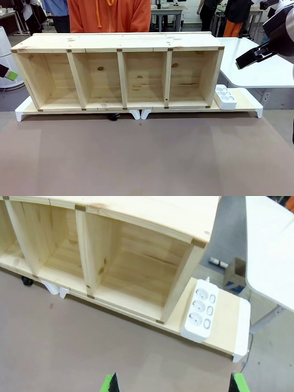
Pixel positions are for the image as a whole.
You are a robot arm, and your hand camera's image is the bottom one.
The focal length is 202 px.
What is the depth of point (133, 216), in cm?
25.9
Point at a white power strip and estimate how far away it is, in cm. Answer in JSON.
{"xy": [199, 308], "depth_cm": 51.9}
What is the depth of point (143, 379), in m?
0.499
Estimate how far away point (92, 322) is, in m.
0.526
